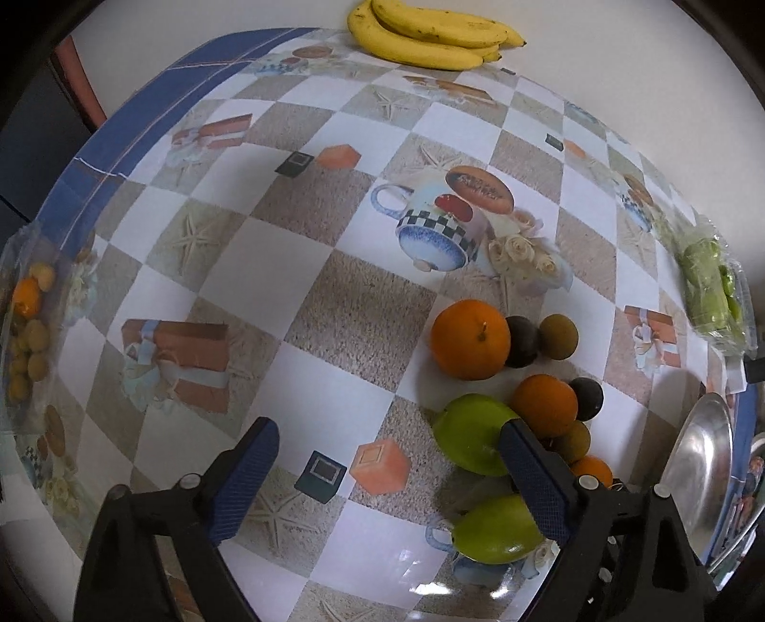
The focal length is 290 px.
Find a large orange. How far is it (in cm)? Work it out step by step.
Pixel: (468, 333)
Opposite edges: (470, 299), (470, 380)
Apparent span = 380 - 299 = 81 px
Physical span ≈ 3.8 cm
Depth = focal length · physical span / apparent span = 290 · 3.8 / 81 = 13.6 cm
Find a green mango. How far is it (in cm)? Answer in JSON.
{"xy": [497, 532], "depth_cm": 10.9}
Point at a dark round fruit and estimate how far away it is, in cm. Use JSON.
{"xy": [588, 392], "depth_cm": 13.9}
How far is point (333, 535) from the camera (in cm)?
12.9
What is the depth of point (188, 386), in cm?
13.8
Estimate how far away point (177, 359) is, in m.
0.141
